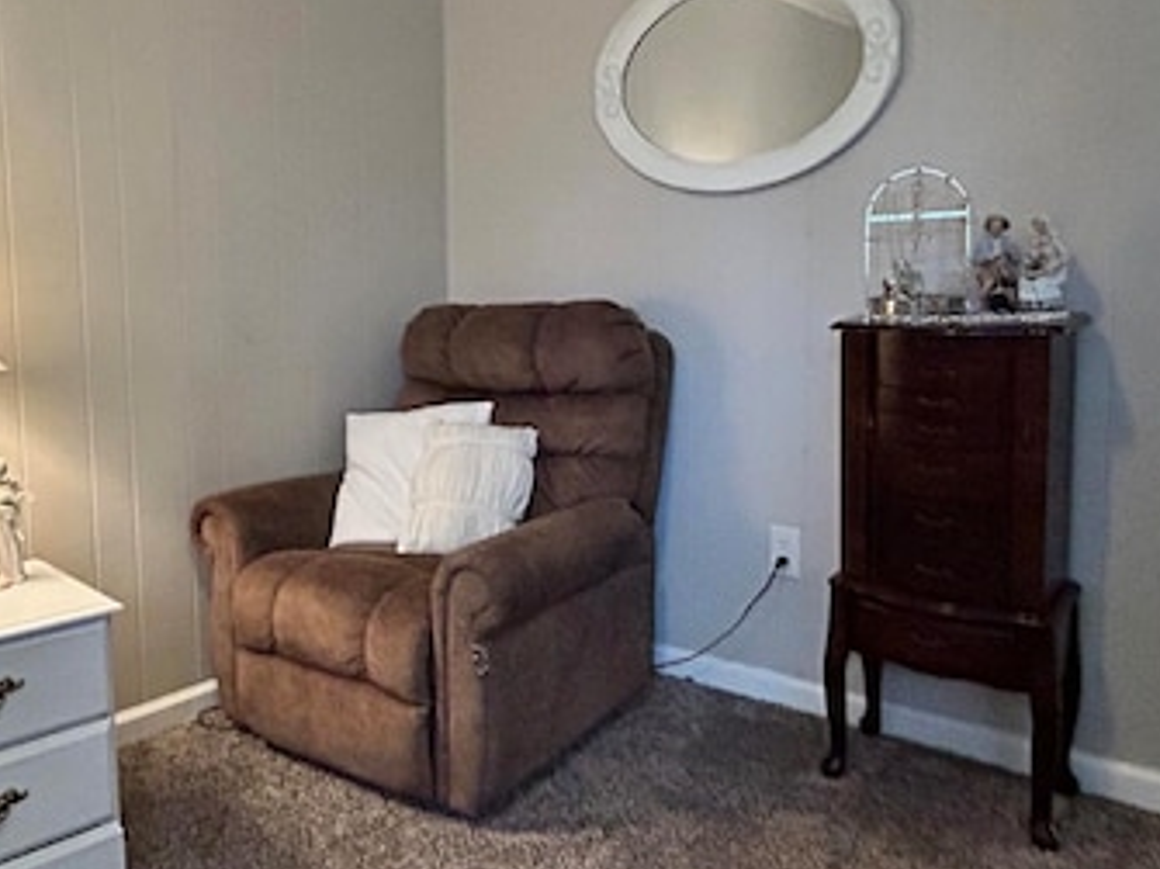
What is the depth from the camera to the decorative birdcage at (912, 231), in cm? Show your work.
Opposite edges: (918, 165), (918, 316)
Actual size parallel to the image plane ≈ 33.4 cm
Apparent size = 316 - 165 = 151 px
Focal length ≈ 980 px
Distance from the camera = focal length · actual size / apparent size = 980 · 33.4 / 151 = 216.8 cm
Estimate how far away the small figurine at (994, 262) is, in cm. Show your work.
Opposite edges: (996, 213), (996, 311)
Actual size parallel to the image plane ≈ 19.2 cm
Apparent size = 311 - 213 = 98 px
Distance from the camera = focal length · actual size / apparent size = 980 · 19.2 / 98 = 192.0 cm
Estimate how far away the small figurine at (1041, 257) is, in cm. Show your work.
Opposite edges: (1046, 217), (1040, 311)
Actual size parallel to the image plane ≈ 18.3 cm
Apparent size = √((1046 - 1040)² + (311 - 217)²) = 94 px
Distance from the camera = focal length · actual size / apparent size = 980 · 18.3 / 94 = 190.8 cm
